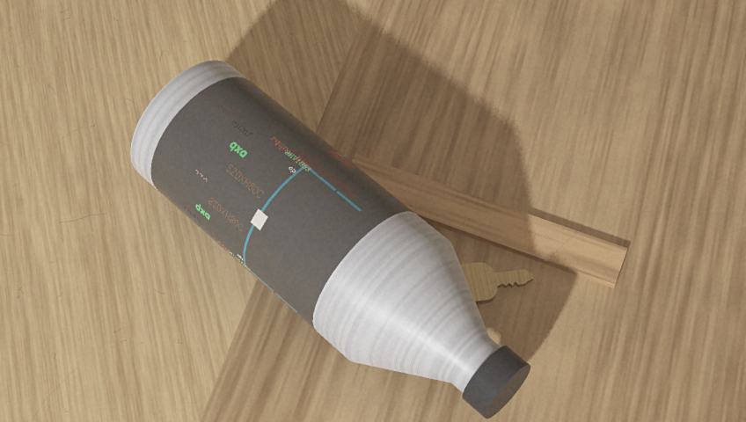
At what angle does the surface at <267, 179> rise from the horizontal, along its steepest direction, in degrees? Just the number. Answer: 18
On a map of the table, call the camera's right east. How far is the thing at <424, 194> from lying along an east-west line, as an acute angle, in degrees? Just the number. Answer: 22
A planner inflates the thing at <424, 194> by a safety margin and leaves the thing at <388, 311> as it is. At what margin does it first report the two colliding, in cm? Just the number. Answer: 1.6
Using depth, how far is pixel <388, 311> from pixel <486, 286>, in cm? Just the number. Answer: 8.8
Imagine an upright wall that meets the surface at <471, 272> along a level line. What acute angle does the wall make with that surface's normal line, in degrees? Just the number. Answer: 0
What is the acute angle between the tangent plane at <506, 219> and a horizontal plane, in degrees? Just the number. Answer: 0
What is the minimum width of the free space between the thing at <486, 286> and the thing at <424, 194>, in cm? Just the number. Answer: 0.9
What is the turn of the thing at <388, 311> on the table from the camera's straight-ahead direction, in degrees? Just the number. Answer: 48
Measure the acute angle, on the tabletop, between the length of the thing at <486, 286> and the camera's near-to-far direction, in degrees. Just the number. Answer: 80
